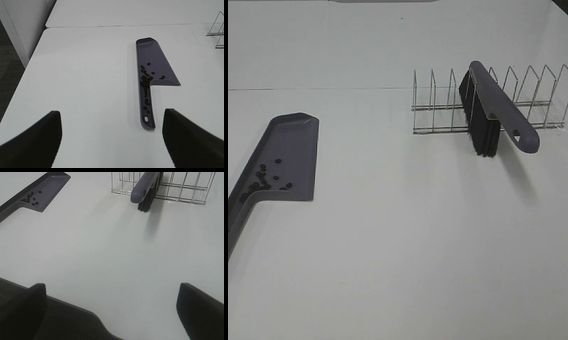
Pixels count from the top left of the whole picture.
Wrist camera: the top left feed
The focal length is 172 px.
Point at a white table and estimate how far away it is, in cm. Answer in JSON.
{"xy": [87, 70], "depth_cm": 51.2}
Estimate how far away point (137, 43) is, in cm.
58.9
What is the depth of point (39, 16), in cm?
69.2
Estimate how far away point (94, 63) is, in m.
0.53
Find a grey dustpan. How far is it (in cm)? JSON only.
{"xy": [154, 64], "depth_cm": 52.3}
